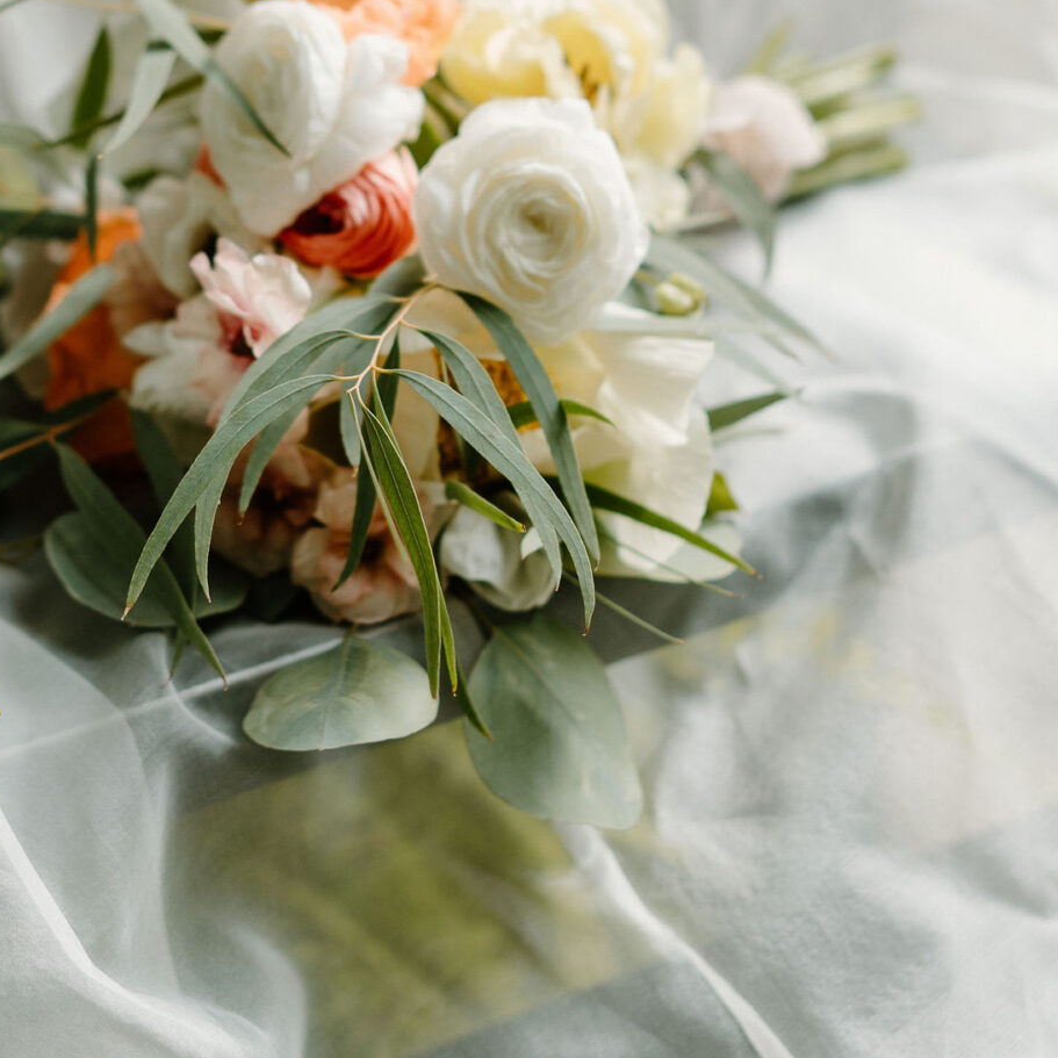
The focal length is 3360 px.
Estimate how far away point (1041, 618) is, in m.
1.010
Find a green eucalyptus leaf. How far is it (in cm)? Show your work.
Location: (412, 540)
Edges: (371, 407), (436, 698)
Size in the image = √((436 − 371)² + (698 − 407)²) = 298 px
Real size ≈ 7.5 cm
Depth = focal length × real size / size in the image = 3360 × 7.5 / 298 = 84.6 cm
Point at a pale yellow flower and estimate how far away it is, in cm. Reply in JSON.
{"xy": [590, 67], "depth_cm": 105.8}
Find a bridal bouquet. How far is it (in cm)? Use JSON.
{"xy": [308, 326], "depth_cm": 90.3}
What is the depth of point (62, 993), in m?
0.841
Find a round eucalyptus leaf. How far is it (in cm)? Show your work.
Location: (552, 725)
Edges: (502, 620), (599, 828)
Size in the image = √((599 − 502)² + (828 − 620)²) = 230 px
Real size ≈ 6.3 cm
Depth = focal length × real size / size in the image = 3360 × 6.3 / 230 = 92.0 cm
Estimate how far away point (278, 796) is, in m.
0.913
